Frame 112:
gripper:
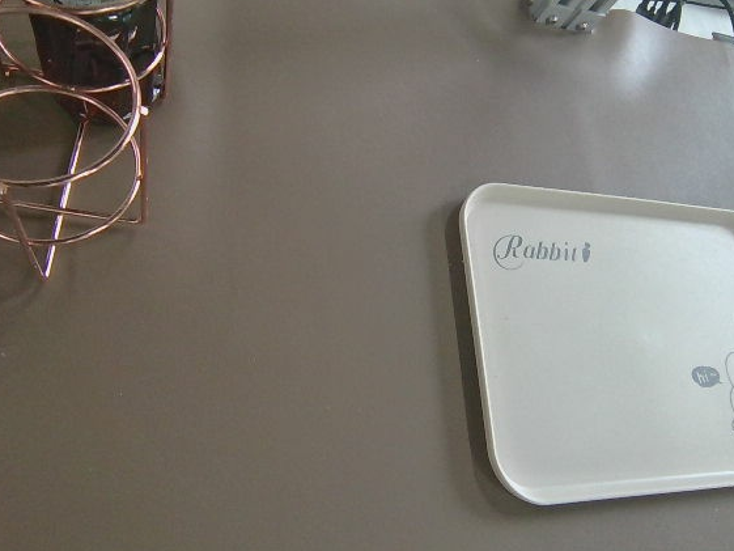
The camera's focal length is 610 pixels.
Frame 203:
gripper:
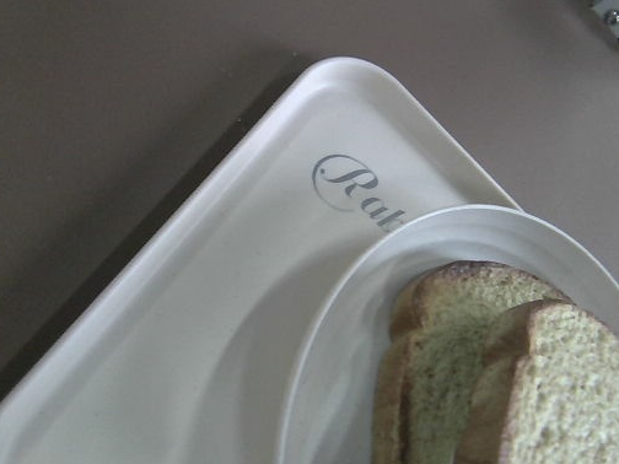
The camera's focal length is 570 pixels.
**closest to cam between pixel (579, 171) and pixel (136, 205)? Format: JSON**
{"estimate": "pixel (136, 205)"}

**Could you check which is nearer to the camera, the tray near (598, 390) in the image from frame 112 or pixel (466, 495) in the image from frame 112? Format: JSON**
{"estimate": "pixel (466, 495) in the image from frame 112"}

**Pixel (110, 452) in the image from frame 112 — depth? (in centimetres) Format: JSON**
{"estimate_cm": 31.2}

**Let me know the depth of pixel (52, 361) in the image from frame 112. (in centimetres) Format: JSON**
{"estimate_cm": 31.6}

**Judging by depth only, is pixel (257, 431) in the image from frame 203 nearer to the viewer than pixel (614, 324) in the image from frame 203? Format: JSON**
{"estimate": true}

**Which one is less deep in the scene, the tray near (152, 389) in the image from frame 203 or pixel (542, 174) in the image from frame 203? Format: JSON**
{"estimate": "tray near (152, 389) in the image from frame 203"}

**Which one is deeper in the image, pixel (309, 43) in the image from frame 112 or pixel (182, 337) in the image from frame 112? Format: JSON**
{"estimate": "pixel (309, 43) in the image from frame 112"}

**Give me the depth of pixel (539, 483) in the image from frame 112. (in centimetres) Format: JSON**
{"estimate_cm": 38.7}

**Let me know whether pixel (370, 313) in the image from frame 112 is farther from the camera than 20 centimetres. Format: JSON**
{"estimate": true}

